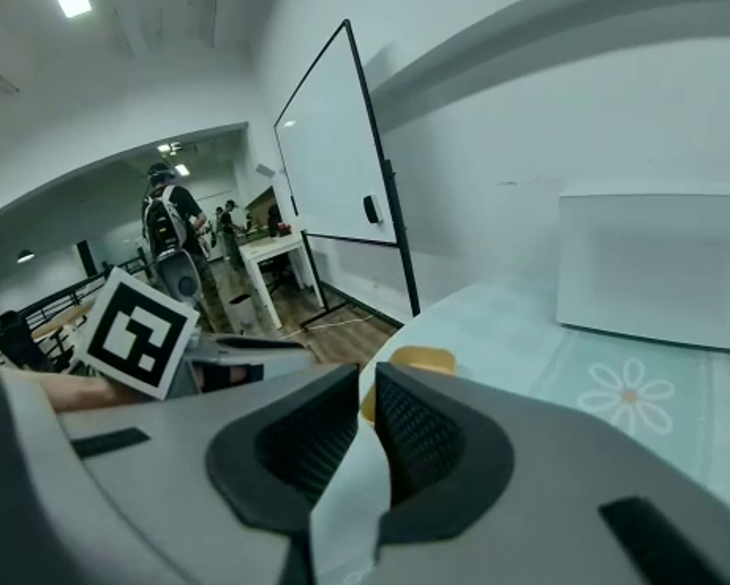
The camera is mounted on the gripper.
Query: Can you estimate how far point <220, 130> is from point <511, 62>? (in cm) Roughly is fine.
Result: My estimate is 276 centimeters.
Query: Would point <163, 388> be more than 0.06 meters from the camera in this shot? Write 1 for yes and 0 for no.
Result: 1
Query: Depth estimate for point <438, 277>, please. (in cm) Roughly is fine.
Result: That's 122 centimeters.
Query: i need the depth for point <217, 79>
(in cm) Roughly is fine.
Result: I'd say 167 centimeters.
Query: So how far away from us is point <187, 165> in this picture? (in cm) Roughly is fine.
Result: Close to 358 centimeters.
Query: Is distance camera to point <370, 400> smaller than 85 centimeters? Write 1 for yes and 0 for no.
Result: 1
